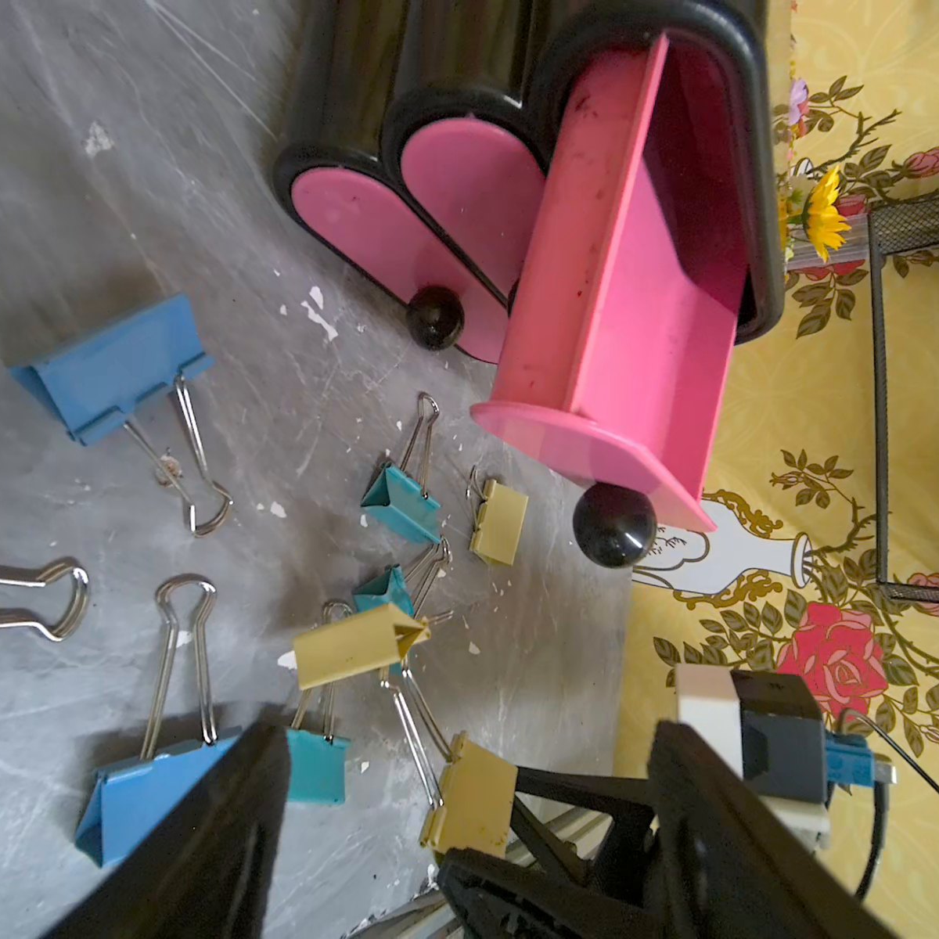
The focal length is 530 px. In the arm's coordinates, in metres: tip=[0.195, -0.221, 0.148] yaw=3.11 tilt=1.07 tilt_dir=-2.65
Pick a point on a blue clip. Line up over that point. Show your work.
Blue clip: pixel (397, 500)
Going straight down, the gripper lands at: (94, 619)
Offset right in the picture ~ 0.135 m
Offset up in the picture ~ 0.026 m
Picture right, in the arm's axes = (cos(yaw), sin(yaw)) = (cos(3.11), sin(3.11)) = (-1.000, 0.032)
Picture up, in the arm's axes = (-sin(yaw), cos(yaw)) = (-0.032, -1.000)
Move = offset right * picture right + offset up * picture up = 0.135 * (-1.000, 0.032) + 0.026 * (-0.032, -1.000) = (-0.136, -0.022) m
Target = tip + move = (0.195, -0.221) + (-0.136, -0.022) = (0.059, -0.243) m
Length of the move = sqrt((-0.136)**2 + (-0.022)**2) = 0.138 m
Lined up before the move (within 0.02 m)? 0.138 >= 0.02, so no
